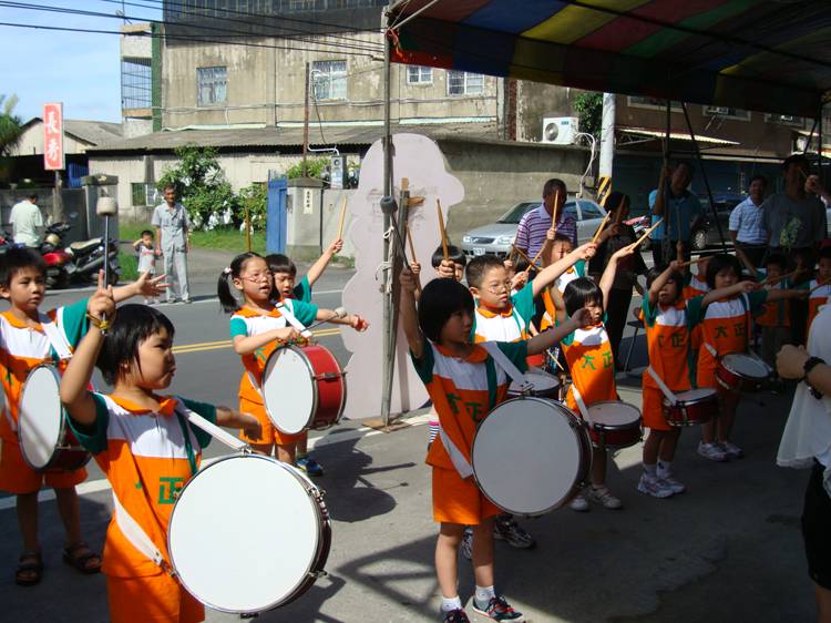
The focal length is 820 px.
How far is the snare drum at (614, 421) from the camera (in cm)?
418.4
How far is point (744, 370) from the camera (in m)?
5.180
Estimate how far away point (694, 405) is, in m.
4.598
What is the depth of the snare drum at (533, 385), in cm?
430.9
